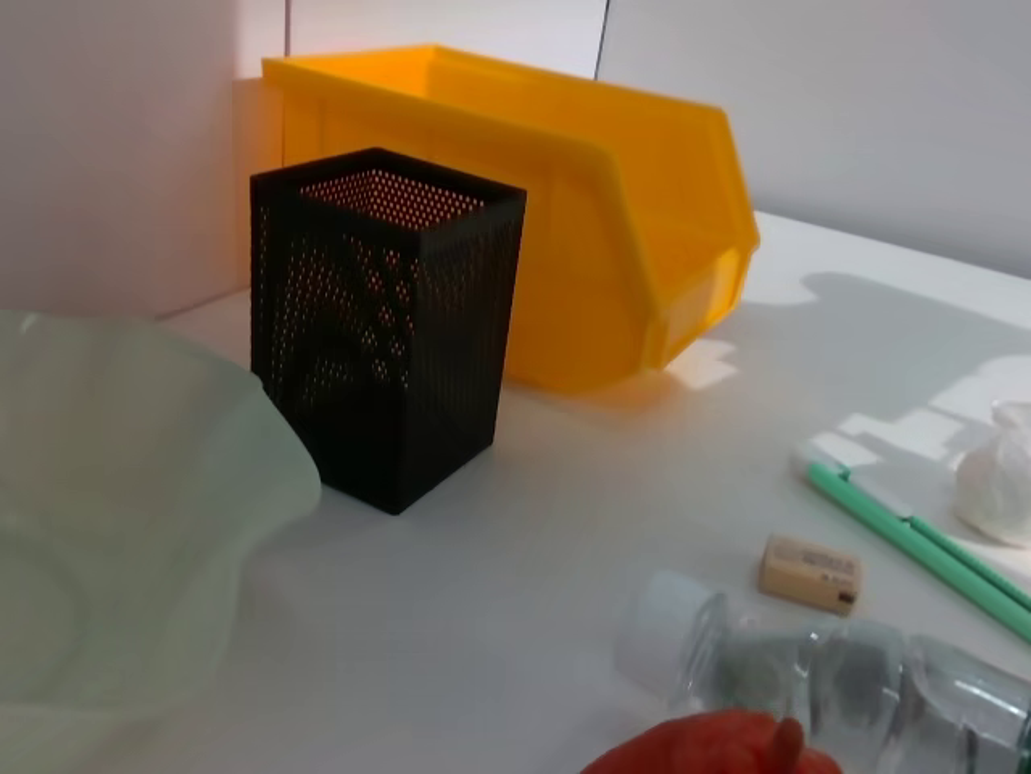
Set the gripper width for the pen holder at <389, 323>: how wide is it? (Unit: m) 0.099 meters
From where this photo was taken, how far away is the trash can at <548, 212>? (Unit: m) 0.417 meters
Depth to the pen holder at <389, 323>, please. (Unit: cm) 32.9 centimeters
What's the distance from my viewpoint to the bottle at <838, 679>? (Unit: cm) 24.7 centimeters
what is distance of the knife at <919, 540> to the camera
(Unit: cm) 36.8 centimeters
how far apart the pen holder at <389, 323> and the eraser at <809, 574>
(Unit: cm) 16.7 centimeters
